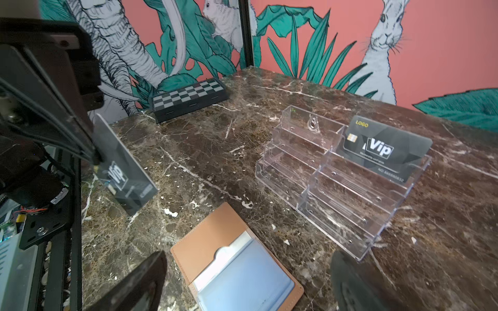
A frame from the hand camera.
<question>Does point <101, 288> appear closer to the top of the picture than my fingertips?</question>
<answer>no</answer>
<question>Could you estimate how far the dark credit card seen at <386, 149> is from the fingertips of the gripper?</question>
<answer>225 mm</answer>
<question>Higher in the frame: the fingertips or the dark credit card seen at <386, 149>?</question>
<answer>the dark credit card seen at <386, 149></answer>
